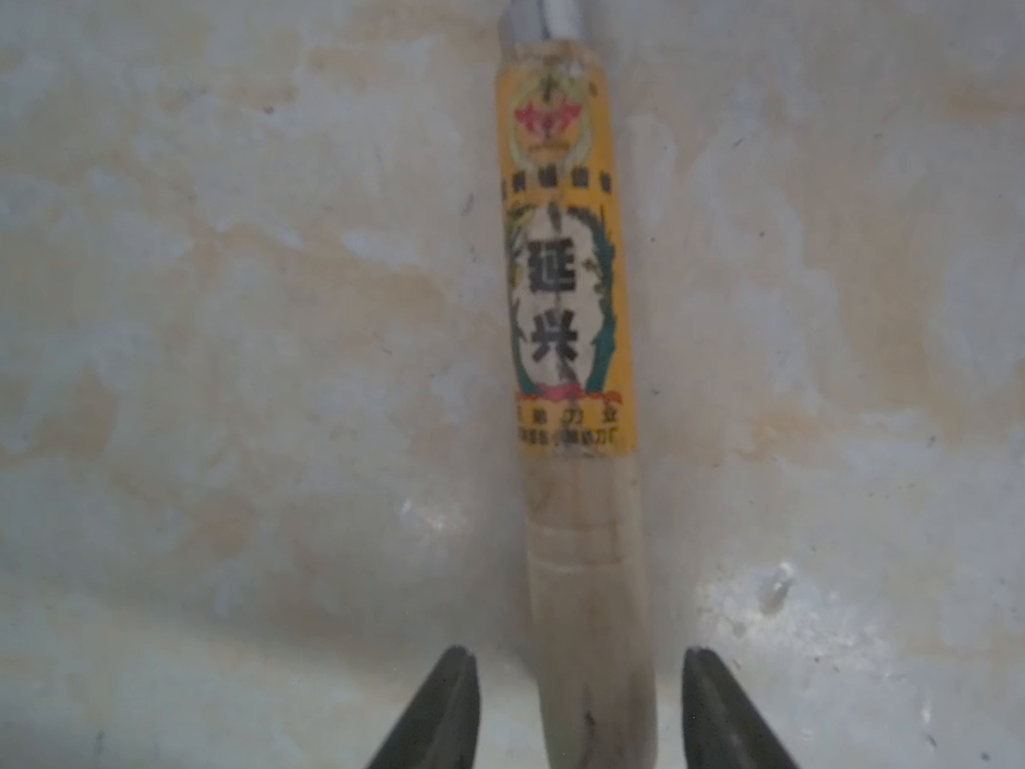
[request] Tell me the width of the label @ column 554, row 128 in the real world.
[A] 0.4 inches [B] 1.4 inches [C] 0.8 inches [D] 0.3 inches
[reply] [C] 0.8 inches
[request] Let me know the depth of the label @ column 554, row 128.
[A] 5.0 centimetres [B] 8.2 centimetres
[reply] [B] 8.2 centimetres
